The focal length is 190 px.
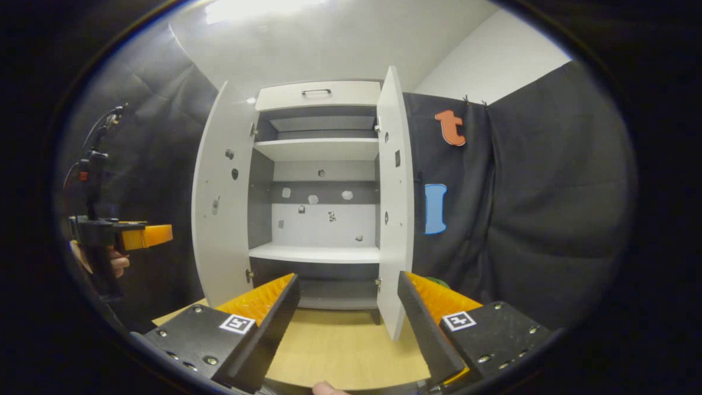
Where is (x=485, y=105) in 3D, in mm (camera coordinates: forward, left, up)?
(943, -976, 750)

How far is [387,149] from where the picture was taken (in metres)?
0.52

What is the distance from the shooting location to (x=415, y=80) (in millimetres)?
1853

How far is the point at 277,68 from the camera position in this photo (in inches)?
59.96

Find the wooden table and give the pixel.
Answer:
[346,346]

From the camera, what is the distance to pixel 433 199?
951 mm

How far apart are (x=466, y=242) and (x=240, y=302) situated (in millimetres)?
1139

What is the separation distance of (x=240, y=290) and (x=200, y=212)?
12.86 inches

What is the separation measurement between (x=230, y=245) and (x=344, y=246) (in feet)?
1.77

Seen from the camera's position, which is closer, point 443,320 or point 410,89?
point 443,320

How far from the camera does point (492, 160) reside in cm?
89.5

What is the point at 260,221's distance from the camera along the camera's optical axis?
72.2cm

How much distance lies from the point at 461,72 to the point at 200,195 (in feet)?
6.80

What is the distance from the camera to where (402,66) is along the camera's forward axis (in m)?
1.61

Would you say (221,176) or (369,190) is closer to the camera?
(221,176)

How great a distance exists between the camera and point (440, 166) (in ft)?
3.13

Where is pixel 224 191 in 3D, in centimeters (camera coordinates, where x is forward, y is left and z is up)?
(44.7, 35.7, 1.9)

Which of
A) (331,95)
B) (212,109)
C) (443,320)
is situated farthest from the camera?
(331,95)
